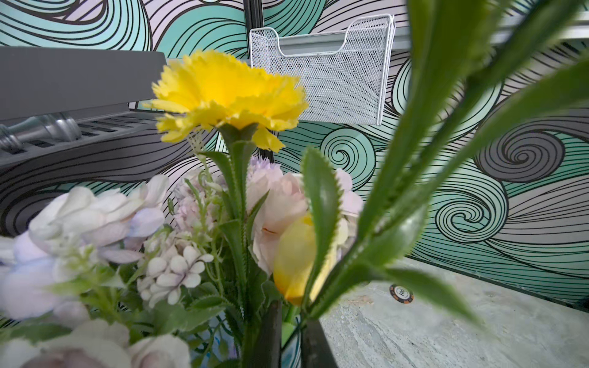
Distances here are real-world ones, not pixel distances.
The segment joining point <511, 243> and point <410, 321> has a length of 28.7 cm.
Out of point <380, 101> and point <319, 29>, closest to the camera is point <380, 101>.
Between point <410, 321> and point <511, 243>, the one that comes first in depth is point <410, 321>.
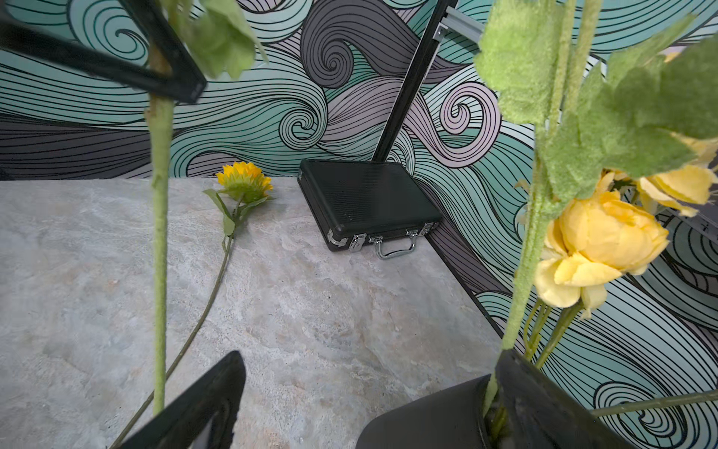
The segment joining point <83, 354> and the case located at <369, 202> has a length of 45.1 cm.
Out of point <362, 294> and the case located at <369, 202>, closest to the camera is point <362, 294>.
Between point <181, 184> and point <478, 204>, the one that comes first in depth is point <181, 184>.
